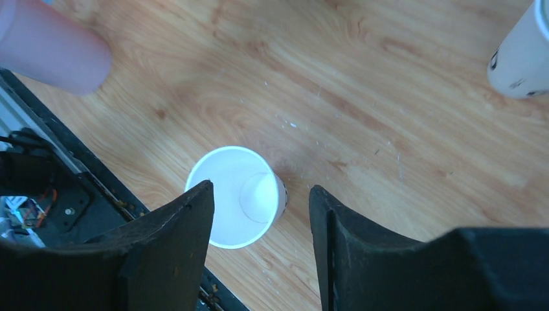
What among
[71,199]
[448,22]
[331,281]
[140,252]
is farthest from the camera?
[71,199]

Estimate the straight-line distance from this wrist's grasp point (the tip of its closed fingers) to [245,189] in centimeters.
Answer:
19.6

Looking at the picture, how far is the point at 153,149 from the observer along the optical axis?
1.319ft

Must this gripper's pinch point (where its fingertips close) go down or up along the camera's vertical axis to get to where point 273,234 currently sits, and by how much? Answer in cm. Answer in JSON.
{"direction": "down", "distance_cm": 8.0}

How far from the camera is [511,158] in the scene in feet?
0.943

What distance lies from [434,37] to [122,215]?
477 mm

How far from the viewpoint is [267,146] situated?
358mm

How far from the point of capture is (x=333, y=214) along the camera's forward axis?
9.6 cm

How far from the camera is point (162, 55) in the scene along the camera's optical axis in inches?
16.76

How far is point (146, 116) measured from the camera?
1.360 ft

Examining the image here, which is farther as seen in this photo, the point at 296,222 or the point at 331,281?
the point at 296,222

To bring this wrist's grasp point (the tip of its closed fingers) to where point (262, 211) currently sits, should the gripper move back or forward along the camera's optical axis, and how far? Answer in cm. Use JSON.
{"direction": "forward", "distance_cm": 18.5}

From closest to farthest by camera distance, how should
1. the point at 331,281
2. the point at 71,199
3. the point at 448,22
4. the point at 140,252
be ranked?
1. the point at 140,252
2. the point at 331,281
3. the point at 448,22
4. the point at 71,199

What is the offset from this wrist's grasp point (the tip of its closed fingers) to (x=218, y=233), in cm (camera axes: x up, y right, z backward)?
(-5.5, -4.3, -10.5)

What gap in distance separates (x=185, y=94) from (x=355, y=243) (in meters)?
0.381

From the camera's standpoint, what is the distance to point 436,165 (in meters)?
0.305

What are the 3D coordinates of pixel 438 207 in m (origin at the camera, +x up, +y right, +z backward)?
(-0.058, 0.180, -0.297)

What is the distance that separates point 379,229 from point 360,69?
29.9 cm

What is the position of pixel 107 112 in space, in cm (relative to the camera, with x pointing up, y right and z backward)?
(6.6, -26.0, -43.6)

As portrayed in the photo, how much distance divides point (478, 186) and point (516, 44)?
140 millimetres

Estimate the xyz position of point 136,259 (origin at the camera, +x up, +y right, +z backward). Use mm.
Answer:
(-25, -33, -66)

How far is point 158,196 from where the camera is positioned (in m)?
0.387

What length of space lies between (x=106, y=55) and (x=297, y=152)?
35.1cm

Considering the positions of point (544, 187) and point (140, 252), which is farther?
point (544, 187)

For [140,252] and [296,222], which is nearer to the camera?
[140,252]

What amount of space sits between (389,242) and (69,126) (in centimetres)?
53.0

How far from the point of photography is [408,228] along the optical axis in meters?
0.302
